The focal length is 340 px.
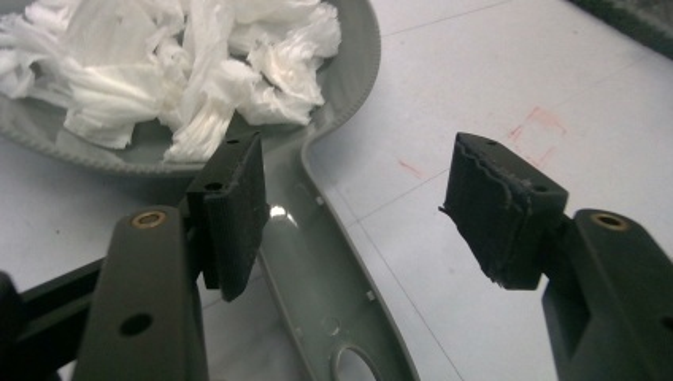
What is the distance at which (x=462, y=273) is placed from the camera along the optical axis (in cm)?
15.1

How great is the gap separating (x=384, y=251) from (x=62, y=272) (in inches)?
4.61

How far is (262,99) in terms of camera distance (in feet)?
0.459

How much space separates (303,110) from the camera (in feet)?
0.489

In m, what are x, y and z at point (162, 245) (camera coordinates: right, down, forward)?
(-0.030, 0.010, 0.060)

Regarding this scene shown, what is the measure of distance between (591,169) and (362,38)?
0.508ft

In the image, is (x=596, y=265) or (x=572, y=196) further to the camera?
(x=572, y=196)

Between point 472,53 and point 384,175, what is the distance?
0.396ft

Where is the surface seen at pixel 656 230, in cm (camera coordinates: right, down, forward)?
(18.1, 2.3, 19.2)

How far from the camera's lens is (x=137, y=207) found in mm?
129

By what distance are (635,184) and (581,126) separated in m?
0.046

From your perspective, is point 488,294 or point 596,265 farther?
point 488,294

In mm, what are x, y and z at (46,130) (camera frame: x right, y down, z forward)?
(-110, -22, 130)

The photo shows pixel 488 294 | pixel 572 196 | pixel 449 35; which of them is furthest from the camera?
pixel 449 35

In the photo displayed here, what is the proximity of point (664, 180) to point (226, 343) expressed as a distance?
0.269 m

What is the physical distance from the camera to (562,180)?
19.1 centimetres

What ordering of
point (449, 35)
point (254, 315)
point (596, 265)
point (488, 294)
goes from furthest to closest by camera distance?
point (449, 35)
point (488, 294)
point (254, 315)
point (596, 265)

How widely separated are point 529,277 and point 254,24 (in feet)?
0.488

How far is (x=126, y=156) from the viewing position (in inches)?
5.38

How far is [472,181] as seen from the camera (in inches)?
3.52

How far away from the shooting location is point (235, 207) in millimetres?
71

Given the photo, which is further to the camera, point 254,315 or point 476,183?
point 254,315

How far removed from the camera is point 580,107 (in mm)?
225
